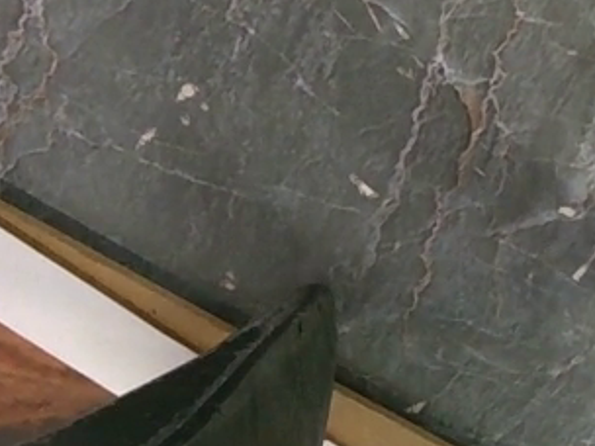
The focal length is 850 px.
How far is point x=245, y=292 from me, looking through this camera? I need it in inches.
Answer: Point x=245, y=292 is at a depth of 6.2 in.
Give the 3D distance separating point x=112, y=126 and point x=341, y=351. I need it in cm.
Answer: A string stretched from point x=112, y=126 to point x=341, y=351 would measure 5.5 cm.
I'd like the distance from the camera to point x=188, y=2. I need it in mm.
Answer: The camera sees point x=188, y=2 at a depth of 138 mm.
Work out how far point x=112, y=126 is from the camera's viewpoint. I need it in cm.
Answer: The range from the camera to point x=112, y=126 is 14.8 cm.
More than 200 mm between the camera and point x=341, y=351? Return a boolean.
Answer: false
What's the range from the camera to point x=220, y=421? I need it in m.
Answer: The distance from the camera to point x=220, y=421 is 0.094 m.
